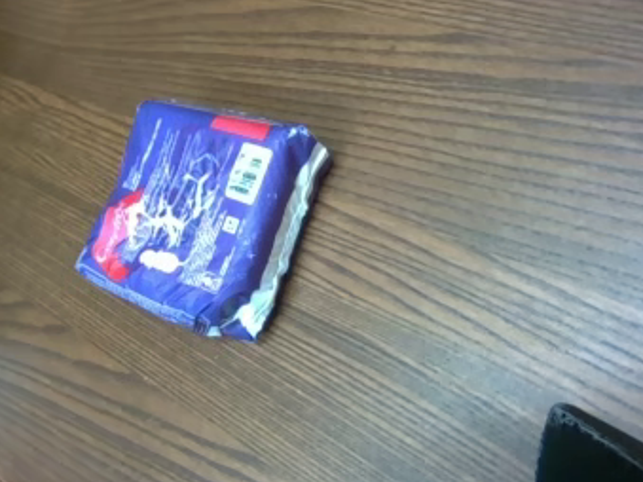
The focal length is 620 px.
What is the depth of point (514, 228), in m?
0.331
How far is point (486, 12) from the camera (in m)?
0.369
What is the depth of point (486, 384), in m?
0.320
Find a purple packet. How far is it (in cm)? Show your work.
Position in the image: (198, 226)
Edge pixels: (162, 316), (242, 117)
Size in the image = sqrt((242 - 162)**2 + (316 - 117)**2) = 214 px
True size ~ 12.5 cm
Distance = focal length * true size / size in the image = 620 * 12.5 / 214 = 36.2 cm
